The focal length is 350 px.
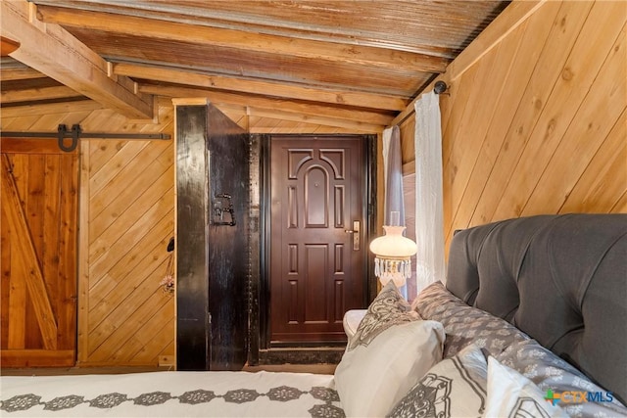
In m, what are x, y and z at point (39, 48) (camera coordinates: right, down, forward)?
(-1.37, -0.81, 1.75)

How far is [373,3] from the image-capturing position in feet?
4.78

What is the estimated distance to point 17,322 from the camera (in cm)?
305

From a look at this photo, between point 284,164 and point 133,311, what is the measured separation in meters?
1.95

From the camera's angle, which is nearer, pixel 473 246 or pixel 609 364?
pixel 609 364

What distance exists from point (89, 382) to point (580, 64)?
6.33 feet

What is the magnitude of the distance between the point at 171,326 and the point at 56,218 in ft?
4.60

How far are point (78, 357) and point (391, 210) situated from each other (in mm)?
3055

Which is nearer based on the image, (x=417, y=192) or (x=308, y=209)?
(x=417, y=192)

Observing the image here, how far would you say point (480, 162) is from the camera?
1.56 m

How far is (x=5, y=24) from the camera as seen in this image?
5.07 ft

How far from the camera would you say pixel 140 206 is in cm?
322

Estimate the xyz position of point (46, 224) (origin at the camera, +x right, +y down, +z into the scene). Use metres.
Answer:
(-2.36, 0.14, 3.08)

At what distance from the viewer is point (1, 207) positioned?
3.04 meters

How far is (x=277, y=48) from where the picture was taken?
1.85 m

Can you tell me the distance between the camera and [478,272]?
3.82 feet

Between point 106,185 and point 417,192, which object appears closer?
point 417,192

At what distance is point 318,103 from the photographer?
2.96 metres

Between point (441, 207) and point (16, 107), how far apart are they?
366cm

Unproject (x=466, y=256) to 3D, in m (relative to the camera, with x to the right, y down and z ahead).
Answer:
(0.56, 0.17, 1.27)

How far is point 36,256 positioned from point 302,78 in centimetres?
277

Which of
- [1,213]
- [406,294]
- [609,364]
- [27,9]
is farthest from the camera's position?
[1,213]

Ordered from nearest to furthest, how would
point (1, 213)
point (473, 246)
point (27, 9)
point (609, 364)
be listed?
point (609, 364)
point (473, 246)
point (27, 9)
point (1, 213)
